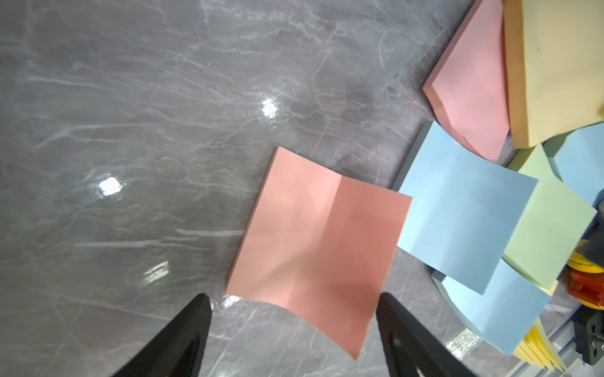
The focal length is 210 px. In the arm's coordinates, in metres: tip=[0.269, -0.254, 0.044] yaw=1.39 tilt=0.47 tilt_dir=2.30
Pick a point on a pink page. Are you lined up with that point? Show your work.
Pink page: pixel (317, 248)
Going straight down, the gripper lands at: (283, 277)
Gap right in the image ≈ 0.020 m
Gap up in the image ≈ 0.015 m
Image right, in the arm's axes = (cos(yaw), sin(yaw)) = (cos(1.39), sin(1.39)) = (0.180, 0.984)
Image up, in the arm's axes = (-sin(yaw), cos(yaw)) = (-0.984, 0.180)
Move = gap right · image right + gap up · image up = 0.020 · (0.180, 0.984) + 0.015 · (-0.984, 0.180) = (-0.011, 0.022) m
Target = tip + move = (0.269, -0.254) + (-0.011, 0.022) = (0.258, -0.232) m
Length of the move = √((-0.011)² + 0.022²) = 0.025 m
Lined up (within 0.02 m)? 0.025 ≥ 0.02, so no
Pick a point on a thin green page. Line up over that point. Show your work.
Thin green page: pixel (546, 250)
Going straight down, the gripper lands at: (283, 277)
Gap right in the image ≈ 0.207 m
Gap up in the image ≈ -0.006 m, ignoring height (the point only appears above the landing spot because of the viewpoint)
Image right, in the arm's axes = (cos(yaw), sin(yaw)) = (cos(1.39), sin(1.39)) = (0.180, 0.984)
Image up, in the arm's axes = (-sin(yaw), cos(yaw)) = (-0.984, 0.180)
Move = gap right · image right + gap up · image up = 0.207 · (0.180, 0.984) + (-0.006) · (-0.984, 0.180) = (0.043, 0.203) m
Target = tip + move = (0.269, -0.254) + (0.043, 0.203) = (0.312, -0.051) m
Length of the move = √(0.043² + 0.203²) = 0.208 m
Already lined up (within 0.02 m)? 0.208 ≥ 0.02, so no
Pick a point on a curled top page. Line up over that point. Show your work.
Curled top page: pixel (470, 195)
Going straight down, the gripper lands at: (283, 277)
Gap right in the image ≈ 0.126 m
Gap up in the image ≈ 0.038 m
Image right, in the arm's axes = (cos(yaw), sin(yaw)) = (cos(1.39), sin(1.39)) = (0.180, 0.984)
Image up, in the arm's axes = (-sin(yaw), cos(yaw)) = (-0.984, 0.180)
Move = gap right · image right + gap up · image up = 0.126 · (0.180, 0.984) + 0.038 · (-0.984, 0.180) = (-0.015, 0.131) m
Target = tip + move = (0.269, -0.254) + (-0.015, 0.131) = (0.254, -0.123) m
Length of the move = √((-0.015)² + 0.131²) = 0.132 m
Already lined up (within 0.02 m)? 0.132 ≥ 0.02, so no
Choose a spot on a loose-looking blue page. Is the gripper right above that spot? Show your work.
Loose-looking blue page: pixel (500, 314)
Going straight down, the gripper lands at: (283, 277)
Gap right in the image ≈ 0.164 m
Gap up in the image ≈ -0.048 m
Image right, in the arm's axes = (cos(yaw), sin(yaw)) = (cos(1.39), sin(1.39)) = (0.180, 0.984)
Image up, in the arm's axes = (-sin(yaw), cos(yaw)) = (-0.984, 0.180)
Move = gap right · image right + gap up · image up = 0.164 · (0.180, 0.984) + (-0.048) · (-0.984, 0.180) = (0.077, 0.153) m
Target = tip + move = (0.269, -0.254) + (0.077, 0.153) = (0.346, -0.101) m
Length of the move = √(0.077² + 0.153²) = 0.171 m
Lined up (within 0.02 m)? 0.171 ≥ 0.02, so no
